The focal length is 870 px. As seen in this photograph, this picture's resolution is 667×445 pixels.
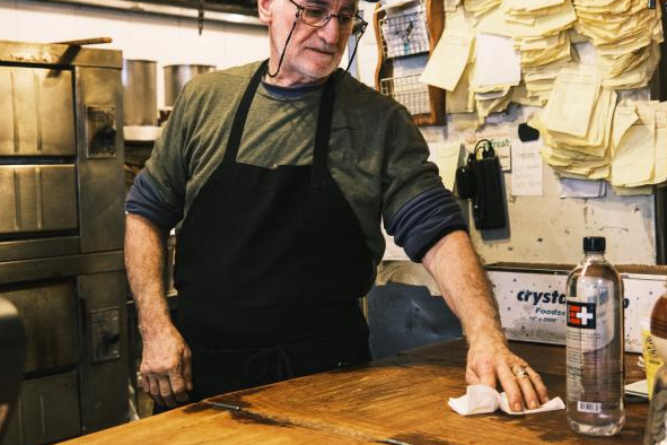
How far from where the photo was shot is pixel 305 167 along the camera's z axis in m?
2.22

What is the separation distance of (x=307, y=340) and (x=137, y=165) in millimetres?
1880

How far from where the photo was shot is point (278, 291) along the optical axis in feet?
7.05

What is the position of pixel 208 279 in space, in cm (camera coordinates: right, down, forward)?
(-32, 14, 221)

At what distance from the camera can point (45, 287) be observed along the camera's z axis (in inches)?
116

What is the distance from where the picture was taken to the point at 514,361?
1704mm

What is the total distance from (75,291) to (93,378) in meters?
0.31

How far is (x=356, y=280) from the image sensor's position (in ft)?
7.40

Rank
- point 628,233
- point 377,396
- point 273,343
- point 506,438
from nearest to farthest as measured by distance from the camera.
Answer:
point 506,438
point 377,396
point 273,343
point 628,233

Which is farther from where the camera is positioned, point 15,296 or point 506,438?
point 15,296

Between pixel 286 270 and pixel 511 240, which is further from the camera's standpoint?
pixel 511 240

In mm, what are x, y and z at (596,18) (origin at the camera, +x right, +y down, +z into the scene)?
(777, -602, 2565)

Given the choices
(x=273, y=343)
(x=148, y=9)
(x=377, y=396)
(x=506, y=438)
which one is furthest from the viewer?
(x=148, y=9)

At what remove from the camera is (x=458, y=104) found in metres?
2.95

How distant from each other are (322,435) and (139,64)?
2.84 meters

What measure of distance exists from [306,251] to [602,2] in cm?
117

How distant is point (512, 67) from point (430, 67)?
290 mm

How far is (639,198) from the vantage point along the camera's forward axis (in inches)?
103

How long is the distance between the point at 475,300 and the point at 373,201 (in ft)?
1.41

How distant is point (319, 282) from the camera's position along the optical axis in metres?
2.18

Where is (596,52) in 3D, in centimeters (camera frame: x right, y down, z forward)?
(80, -52, 264)

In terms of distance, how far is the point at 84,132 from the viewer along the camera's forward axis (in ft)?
9.88

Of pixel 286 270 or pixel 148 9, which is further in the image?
pixel 148 9
